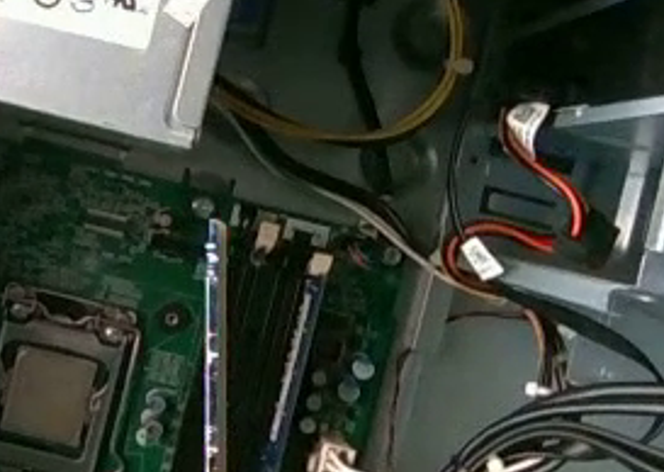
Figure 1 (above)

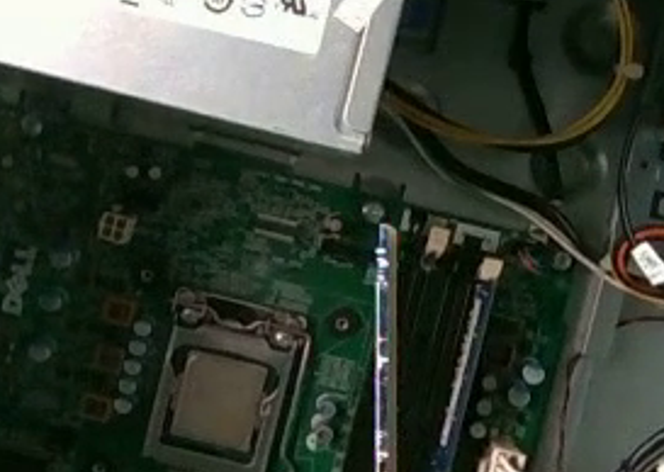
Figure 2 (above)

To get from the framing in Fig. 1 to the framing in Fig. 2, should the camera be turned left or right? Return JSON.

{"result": "left"}

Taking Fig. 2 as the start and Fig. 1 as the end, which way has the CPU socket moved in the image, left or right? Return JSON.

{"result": "left"}

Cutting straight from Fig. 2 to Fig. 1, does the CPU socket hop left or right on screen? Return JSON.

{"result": "left"}

